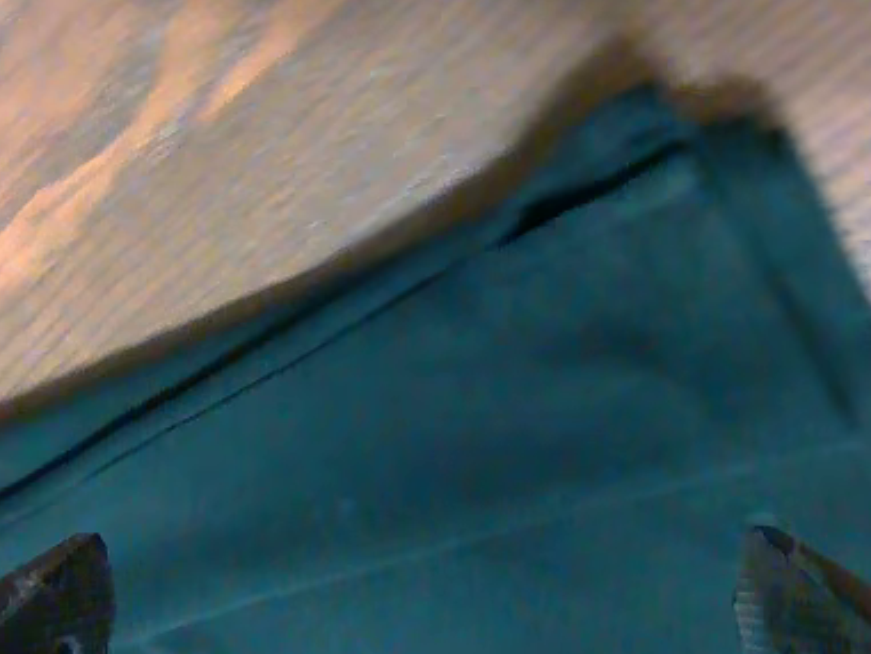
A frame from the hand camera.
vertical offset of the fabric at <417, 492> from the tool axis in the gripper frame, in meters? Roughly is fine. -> 0.06 m down.
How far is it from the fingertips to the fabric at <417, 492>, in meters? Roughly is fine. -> 0.11 m.
